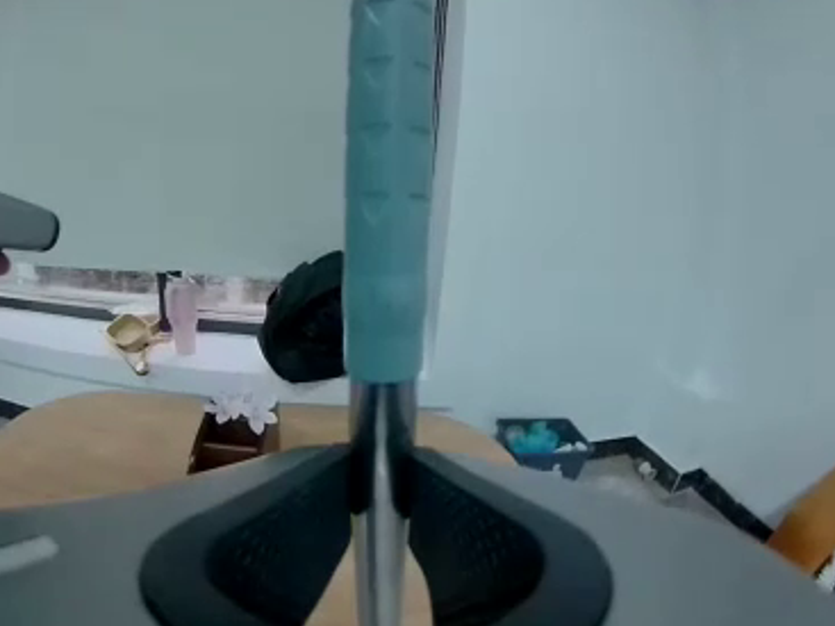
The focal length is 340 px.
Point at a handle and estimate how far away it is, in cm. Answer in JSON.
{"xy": [390, 48], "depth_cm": 7.4}
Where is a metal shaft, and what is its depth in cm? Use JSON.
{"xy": [385, 413], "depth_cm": 9.3}
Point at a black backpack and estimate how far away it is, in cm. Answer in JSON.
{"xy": [299, 340], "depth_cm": 91.3}
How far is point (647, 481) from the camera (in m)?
1.025
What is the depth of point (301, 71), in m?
0.990
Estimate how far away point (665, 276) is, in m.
1.017
